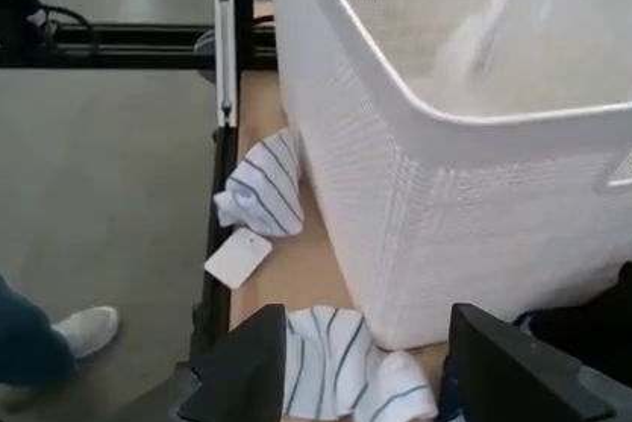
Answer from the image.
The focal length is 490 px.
What's the distance to the fabric at x=353, y=378 from the camera position, in centimetres? Spell it out.
Answer:
Thirty-two centimetres.
up or down in the cam view to aim at the fabric at x=353, y=378
Answer:
Down.
